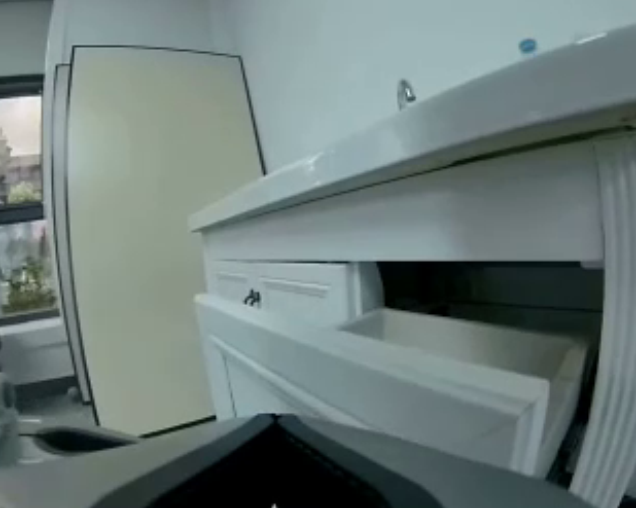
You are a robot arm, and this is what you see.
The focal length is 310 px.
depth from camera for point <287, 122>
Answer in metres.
Roughly 1.31 metres

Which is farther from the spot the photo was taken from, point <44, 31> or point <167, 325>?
Point <44, 31>

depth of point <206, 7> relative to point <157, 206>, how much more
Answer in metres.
Roughly 0.54 metres

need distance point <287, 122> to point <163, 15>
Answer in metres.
Roughly 1.31 metres

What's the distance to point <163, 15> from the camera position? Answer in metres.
Roughly 1.59 metres

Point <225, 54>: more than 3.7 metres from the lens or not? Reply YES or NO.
NO

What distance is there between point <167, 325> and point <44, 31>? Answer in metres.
Roughly 2.14 metres

